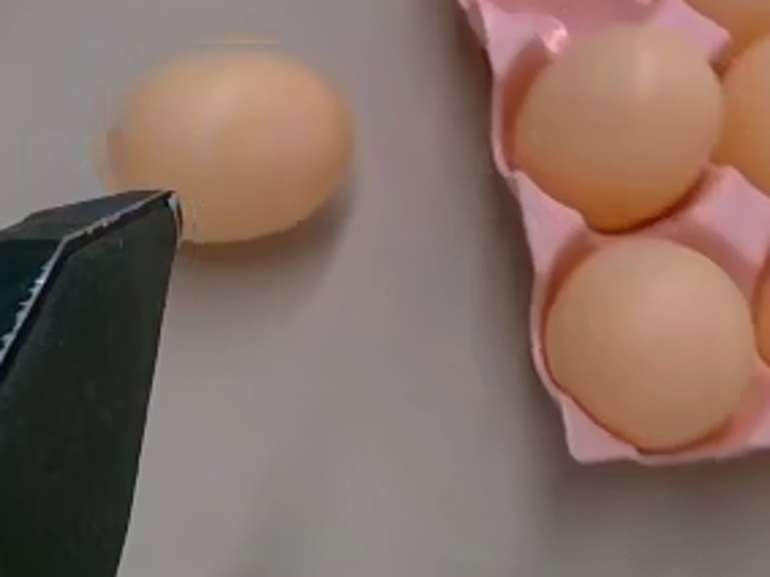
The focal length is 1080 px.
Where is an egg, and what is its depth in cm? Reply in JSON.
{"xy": [232, 132], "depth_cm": 20.5}
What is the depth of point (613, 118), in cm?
21.8
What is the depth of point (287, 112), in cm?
21.1
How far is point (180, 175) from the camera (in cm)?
20.1
